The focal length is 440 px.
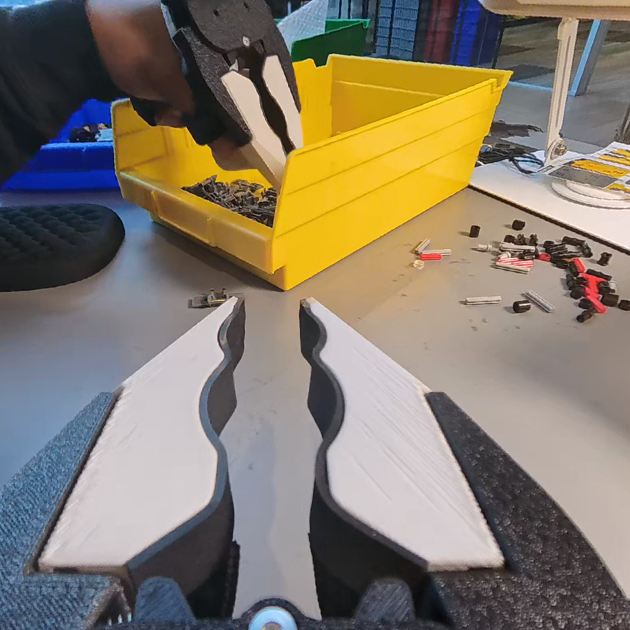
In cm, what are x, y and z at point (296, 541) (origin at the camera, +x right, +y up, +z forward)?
(-0.9, -9.6, 17.8)

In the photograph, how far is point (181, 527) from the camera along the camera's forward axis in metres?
0.063

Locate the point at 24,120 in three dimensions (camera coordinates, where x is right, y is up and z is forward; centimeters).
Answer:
(-20.1, 13.1, 29.9)

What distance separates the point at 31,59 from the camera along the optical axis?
289 millimetres

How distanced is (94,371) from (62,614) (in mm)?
231

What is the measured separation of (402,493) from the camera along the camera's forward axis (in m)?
0.072

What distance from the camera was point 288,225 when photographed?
11.35 inches

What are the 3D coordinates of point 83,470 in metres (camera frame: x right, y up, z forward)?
(-0.040, -0.027, 0.071)

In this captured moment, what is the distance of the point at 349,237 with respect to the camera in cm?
35.4

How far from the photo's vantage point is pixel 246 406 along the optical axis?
0.238 metres

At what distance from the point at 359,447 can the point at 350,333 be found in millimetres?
40

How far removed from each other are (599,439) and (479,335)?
8.7cm

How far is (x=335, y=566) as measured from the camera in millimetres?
74

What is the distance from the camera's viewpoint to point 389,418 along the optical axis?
8.8cm

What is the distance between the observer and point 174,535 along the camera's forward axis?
6.2cm
